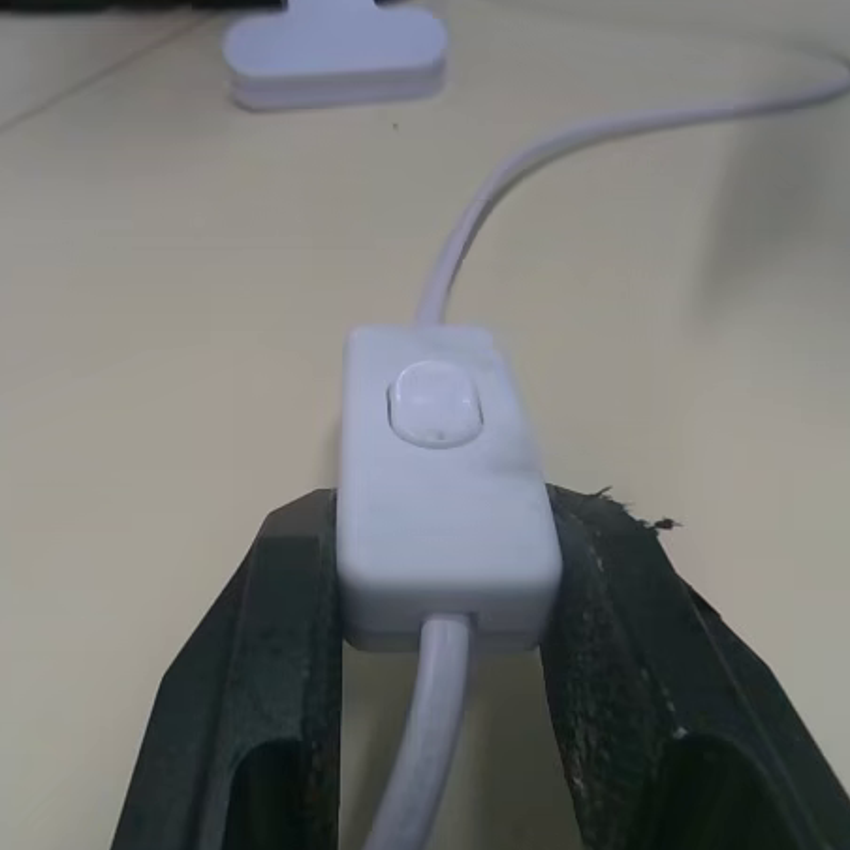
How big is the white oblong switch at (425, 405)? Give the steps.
Real size ≈ 1.1 cm
Opposite edges: (390, 405), (480, 405)
Apparent size = 480 - 390 = 90 px
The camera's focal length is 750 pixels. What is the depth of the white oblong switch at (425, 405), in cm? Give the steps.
Depth = focal length × real size / apparent size = 750 × 1.1 / 90 = 9.2 cm
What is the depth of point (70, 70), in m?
0.279
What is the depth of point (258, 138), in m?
0.232
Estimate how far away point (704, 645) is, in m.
0.063
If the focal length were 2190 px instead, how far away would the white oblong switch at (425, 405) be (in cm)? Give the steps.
Depth = focal length × real size / apparent size = 2190 × 1.1 / 90 = 26.8 cm
